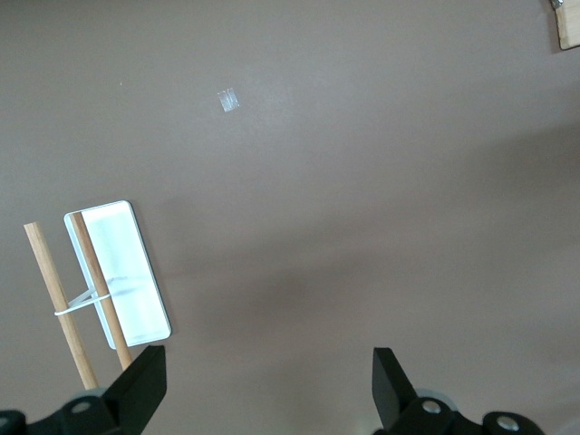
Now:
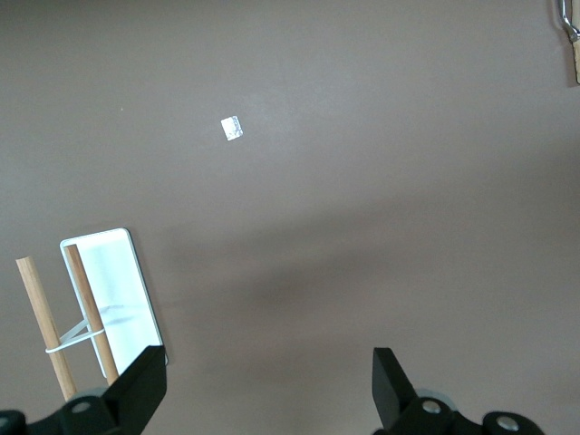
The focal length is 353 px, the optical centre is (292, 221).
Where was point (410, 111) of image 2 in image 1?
[400, 80]
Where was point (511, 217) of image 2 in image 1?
[500, 181]
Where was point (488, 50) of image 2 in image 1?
[475, 18]
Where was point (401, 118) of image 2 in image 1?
[391, 87]
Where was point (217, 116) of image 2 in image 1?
[214, 88]
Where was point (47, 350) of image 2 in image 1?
[56, 312]
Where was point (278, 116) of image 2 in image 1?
[273, 87]
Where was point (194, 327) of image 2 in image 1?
[196, 297]
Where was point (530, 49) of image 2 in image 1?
[515, 16]
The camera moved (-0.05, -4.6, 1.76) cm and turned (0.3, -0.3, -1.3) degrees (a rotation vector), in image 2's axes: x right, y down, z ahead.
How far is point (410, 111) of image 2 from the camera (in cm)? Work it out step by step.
In image 1: (400, 80)
Lens distortion: small
With the camera's turn undone = (400, 80) rotated by (-0.3, 0.3, 1.3) degrees = (405, 84)
Shift in y = 84 - 111 = -27 px
Pixels from centre = 84 - 221 = -137 px
Depth = (focal length * move down - pixels from centre * move ahead) / shift = (353 * (-4.6) - (-137) * 1.76) / (-27) = (-1623.8 - (-241.12)) / (-27) = -1382.68 / (-27) = 51.2 cm
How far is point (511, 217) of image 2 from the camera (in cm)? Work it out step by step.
In image 1: (500, 181)
Lens distortion: small
With the camera's turn undone = (500, 181) rotated by (-0.3, 0.3, 1.3) degrees = (503, 188)
Shift in y = 188 - 217 = -29 px
Pixels from centre = 188 - 221 = -33 px
Depth = (focal length * move down - pixels from centre * move ahead) / shift = (353 * (-4.6) - (-33) * 1.76) / (-29) = (-1623.8 - (-58.08)) / (-29) = -1565.72 / (-29) = 54.0 cm
